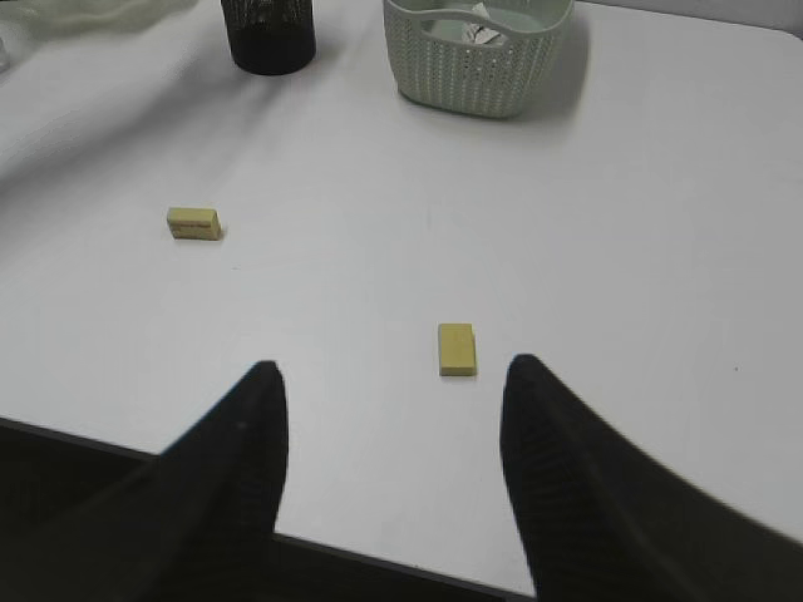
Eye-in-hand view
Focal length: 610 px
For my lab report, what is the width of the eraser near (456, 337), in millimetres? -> About 21 mm, judging by the image.
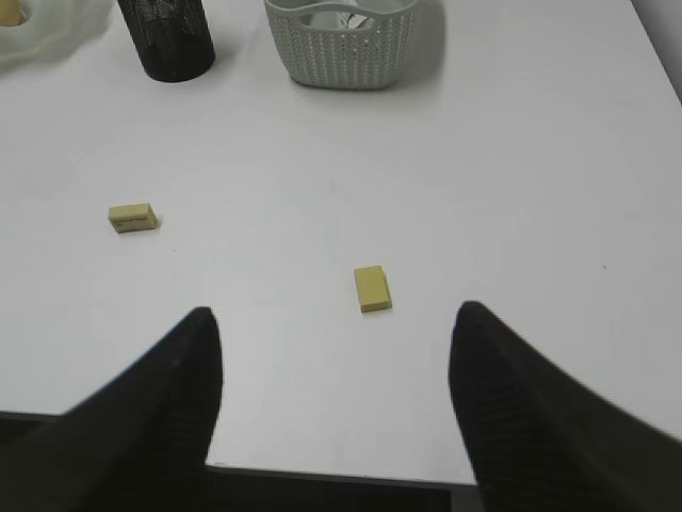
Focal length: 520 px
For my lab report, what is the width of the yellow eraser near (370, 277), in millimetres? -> About 21 mm, judging by the image.
